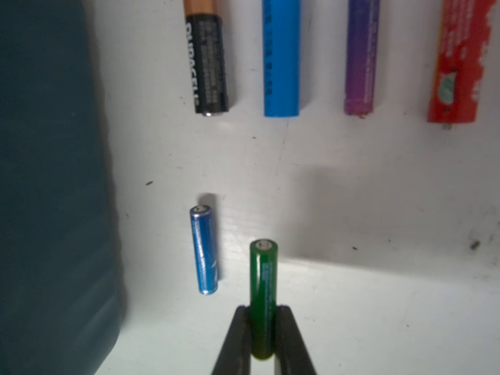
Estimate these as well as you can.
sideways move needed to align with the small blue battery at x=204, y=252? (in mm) That's 26 mm left.
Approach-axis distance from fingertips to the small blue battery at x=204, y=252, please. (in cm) 3 cm or so.
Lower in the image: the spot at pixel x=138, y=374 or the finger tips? In the image, the spot at pixel x=138, y=374 appears lower than the finger tips.
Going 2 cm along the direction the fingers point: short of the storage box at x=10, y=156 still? no
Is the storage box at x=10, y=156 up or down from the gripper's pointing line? For pointing at the storage box at x=10, y=156, the required vertical shift in the gripper's frame is up.
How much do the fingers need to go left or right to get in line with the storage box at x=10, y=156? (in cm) 8 cm left to line up with the storage box at x=10, y=156.
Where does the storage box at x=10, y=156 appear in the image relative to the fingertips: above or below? In the image, the storage box at x=10, y=156 is above the fingertips.
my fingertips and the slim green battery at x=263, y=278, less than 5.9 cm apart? yes
